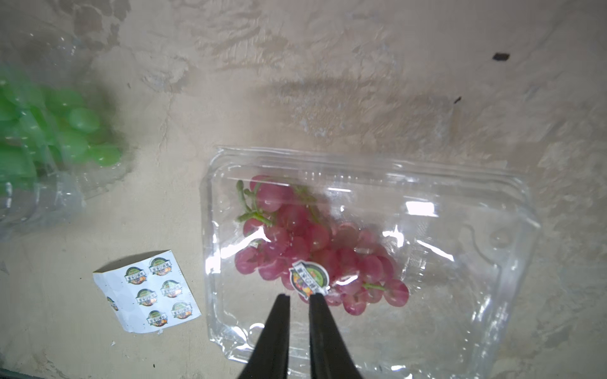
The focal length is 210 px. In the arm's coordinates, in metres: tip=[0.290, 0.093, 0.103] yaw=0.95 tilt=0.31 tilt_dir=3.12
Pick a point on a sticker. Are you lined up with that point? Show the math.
Sticker: pixel (309, 279)
Where the gripper would land: (317, 239)
Gap right in the picture ≈ -0.005 m
Gap up in the picture ≈ -0.024 m
Picture right, in the arm's axes = (cos(yaw), sin(yaw)) = (cos(0.95), sin(0.95)) = (0.582, 0.813)
Picture up, in the arm's axes = (-sin(yaw), cos(yaw)) = (-0.813, 0.582)
Move = gap right × picture right + gap up × picture up = -0.005 × (0.582, 0.813) + (-0.024) × (-0.813, 0.582) = (0.017, -0.018) m
Goal = tip + move = (0.290, 0.093) + (0.017, -0.018) = (0.307, 0.075) m
Distance to move = √(0.017² + (-0.018)²) = 0.025 m
Lined up (within 0.02 m)? 0.025 ≥ 0.02, so no
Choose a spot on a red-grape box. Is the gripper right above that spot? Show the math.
Red-grape box: pixel (427, 245)
Where the gripper would land: (317, 239)
Gap right in the picture ≈ 0.087 m
Gap up in the picture ≈ -0.009 m
Picture right, in the arm's axes = (cos(yaw), sin(yaw)) = (cos(0.95), sin(0.95)) = (0.582, 0.813)
Picture up, in the arm's axes = (-sin(yaw), cos(yaw)) = (-0.813, 0.582)
Move = gap right × picture right + gap up × picture up = 0.087 × (0.582, 0.813) + (-0.009) × (-0.813, 0.582) = (0.058, 0.065) m
Goal = tip + move = (0.290, 0.093) + (0.058, 0.065) = (0.348, 0.158) m
Distance to move = √(0.058² + 0.065²) = 0.087 m
Lined up (within 0.02 m)? 0.087 ≥ 0.02, so no
